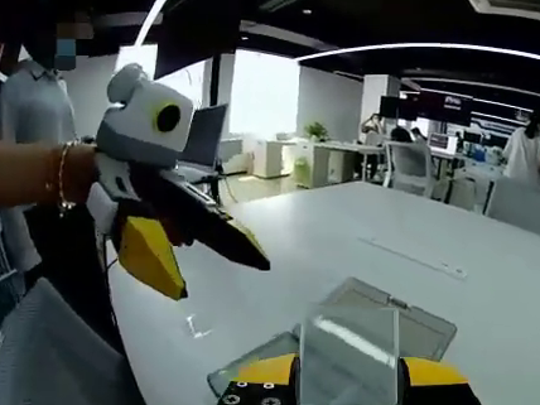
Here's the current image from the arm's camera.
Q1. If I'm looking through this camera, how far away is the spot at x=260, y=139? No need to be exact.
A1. 493 centimeters

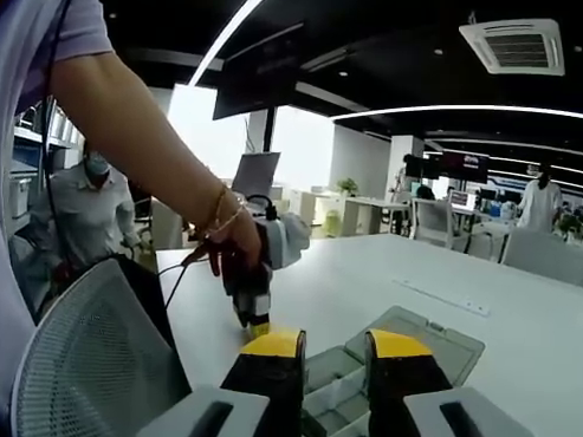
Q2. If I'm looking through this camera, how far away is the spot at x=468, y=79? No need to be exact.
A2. 231 centimeters

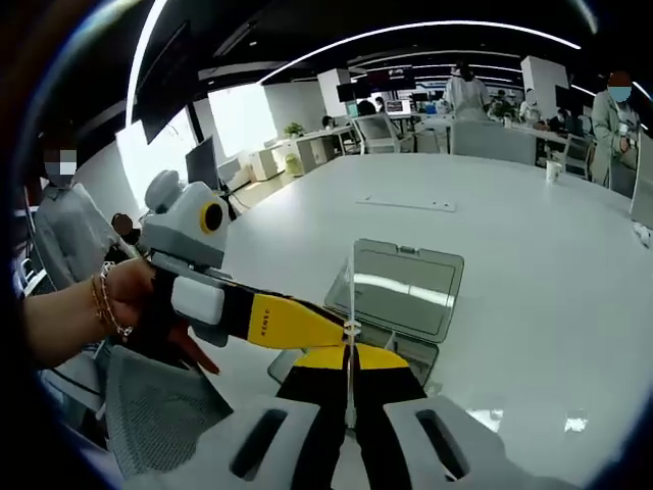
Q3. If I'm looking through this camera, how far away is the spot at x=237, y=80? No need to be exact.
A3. 311 centimeters

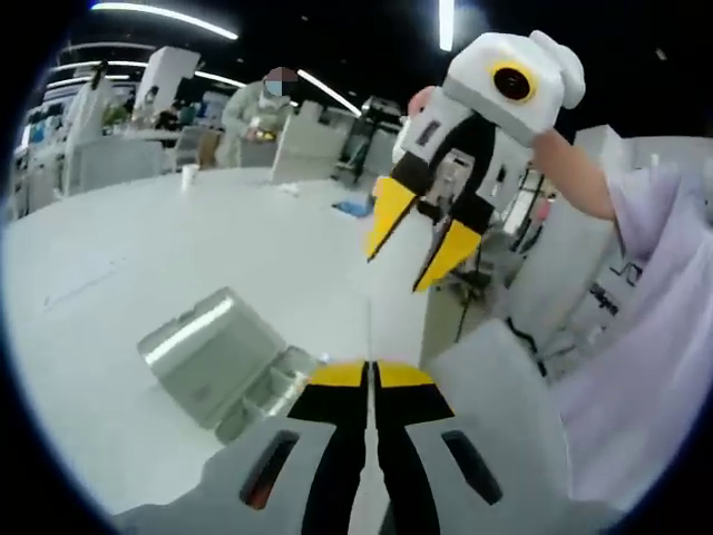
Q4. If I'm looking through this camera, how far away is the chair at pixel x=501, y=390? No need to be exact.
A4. 23 centimeters

